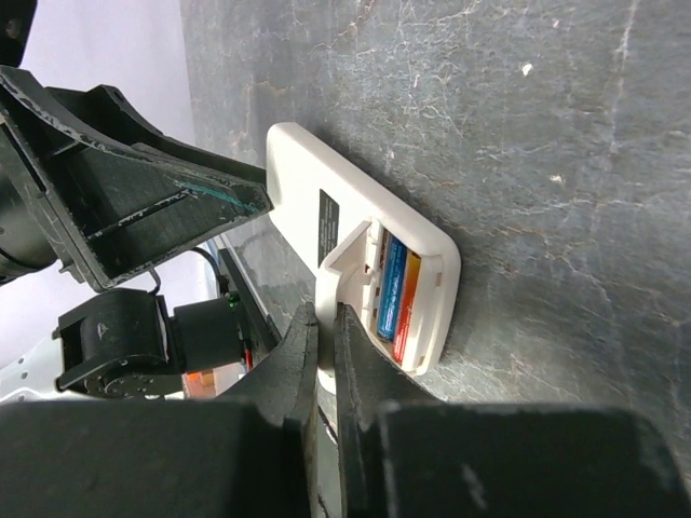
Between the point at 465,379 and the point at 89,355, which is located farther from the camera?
the point at 89,355

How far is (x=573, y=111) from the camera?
9.8 cm

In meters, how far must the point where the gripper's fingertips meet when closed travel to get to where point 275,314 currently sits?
0.22

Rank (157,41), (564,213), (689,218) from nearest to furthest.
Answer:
(689,218)
(564,213)
(157,41)

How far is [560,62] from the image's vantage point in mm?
99

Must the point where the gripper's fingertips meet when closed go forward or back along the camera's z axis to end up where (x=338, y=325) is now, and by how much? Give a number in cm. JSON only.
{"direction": "back", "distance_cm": 2.8}

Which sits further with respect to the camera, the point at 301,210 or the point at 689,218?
the point at 301,210

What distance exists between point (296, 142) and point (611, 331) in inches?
5.63

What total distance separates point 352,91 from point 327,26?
0.03 m

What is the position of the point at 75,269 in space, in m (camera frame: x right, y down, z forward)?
(-0.126, 0.005, 0.214)

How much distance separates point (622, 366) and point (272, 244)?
25.9 cm

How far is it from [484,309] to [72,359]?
0.34m

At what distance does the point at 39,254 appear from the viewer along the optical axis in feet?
0.77

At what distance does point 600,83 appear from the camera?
9.2 cm

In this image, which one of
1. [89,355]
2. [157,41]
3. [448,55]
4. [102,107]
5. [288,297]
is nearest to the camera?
[448,55]

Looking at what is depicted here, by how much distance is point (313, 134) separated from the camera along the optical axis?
209 mm

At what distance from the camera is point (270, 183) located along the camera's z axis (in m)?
0.23

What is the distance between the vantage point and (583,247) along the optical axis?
102 millimetres

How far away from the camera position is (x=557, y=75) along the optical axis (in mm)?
100

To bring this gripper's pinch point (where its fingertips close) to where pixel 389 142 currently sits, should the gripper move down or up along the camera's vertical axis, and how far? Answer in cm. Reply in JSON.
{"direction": "up", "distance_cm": 5.9}

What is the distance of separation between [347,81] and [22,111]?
138mm

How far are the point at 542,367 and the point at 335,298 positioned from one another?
57 mm

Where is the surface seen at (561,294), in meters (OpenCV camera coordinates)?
(0.050, 0.008, 0.110)

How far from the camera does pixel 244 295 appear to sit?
0.42 m

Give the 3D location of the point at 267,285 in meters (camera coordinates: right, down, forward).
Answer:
(-0.062, 0.021, 0.367)

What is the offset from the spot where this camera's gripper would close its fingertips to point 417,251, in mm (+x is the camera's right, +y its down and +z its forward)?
(26, -20, -12)

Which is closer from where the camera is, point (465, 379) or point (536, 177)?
point (536, 177)
